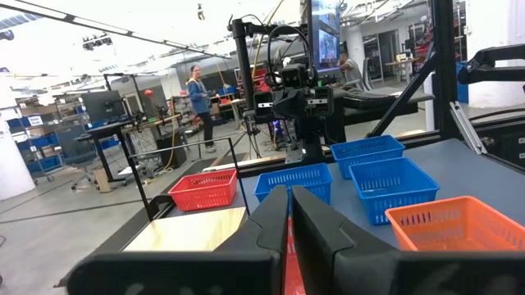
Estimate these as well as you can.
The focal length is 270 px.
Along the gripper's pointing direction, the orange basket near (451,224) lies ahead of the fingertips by 21 cm.
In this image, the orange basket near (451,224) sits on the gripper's right.
